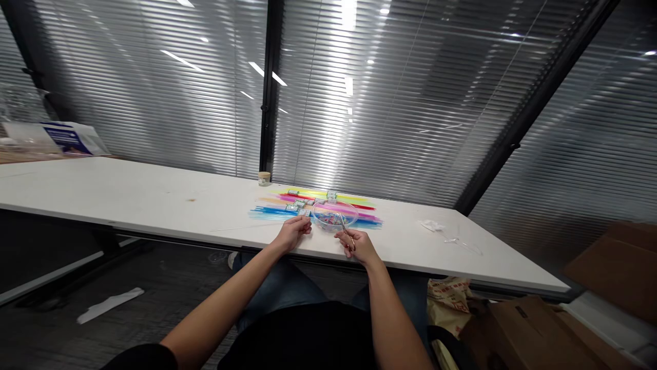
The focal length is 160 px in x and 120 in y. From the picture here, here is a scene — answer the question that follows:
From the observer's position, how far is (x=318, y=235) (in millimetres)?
455

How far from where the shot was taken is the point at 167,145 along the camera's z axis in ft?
2.962

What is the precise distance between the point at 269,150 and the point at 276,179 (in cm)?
23.7

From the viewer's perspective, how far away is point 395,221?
1.948 feet

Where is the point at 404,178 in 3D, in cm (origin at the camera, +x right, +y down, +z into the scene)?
(38.3, -3.4, 88.6)

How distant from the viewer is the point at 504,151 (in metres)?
0.757

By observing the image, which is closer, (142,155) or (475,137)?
(475,137)

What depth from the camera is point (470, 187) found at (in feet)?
2.920

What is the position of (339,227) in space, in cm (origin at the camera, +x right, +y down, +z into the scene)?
(1.4, 17.0, 46.4)

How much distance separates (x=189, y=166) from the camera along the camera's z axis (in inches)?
37.41

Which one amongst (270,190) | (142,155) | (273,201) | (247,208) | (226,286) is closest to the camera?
(226,286)

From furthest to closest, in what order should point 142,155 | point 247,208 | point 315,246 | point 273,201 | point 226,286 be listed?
point 142,155, point 273,201, point 247,208, point 315,246, point 226,286

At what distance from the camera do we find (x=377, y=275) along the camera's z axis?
0.325m

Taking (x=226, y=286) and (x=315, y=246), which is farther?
(x=315, y=246)

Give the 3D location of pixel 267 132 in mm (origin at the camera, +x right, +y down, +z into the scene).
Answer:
(-326, -330, 787)

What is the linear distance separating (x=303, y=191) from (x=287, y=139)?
1.325 ft

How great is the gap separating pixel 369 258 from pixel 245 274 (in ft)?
0.807

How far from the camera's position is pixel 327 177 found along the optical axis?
3.042 ft

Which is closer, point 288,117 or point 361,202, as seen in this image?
point 361,202

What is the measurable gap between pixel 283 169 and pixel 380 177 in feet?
1.828

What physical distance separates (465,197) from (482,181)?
13.7cm

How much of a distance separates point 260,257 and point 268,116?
0.760 metres

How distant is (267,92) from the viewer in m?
0.696
